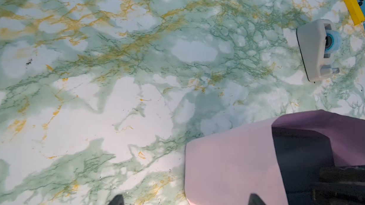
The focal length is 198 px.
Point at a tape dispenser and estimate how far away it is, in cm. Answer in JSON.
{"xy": [316, 49], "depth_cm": 40.8}
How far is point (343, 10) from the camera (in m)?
0.548
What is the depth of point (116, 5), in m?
0.301
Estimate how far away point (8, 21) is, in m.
0.245
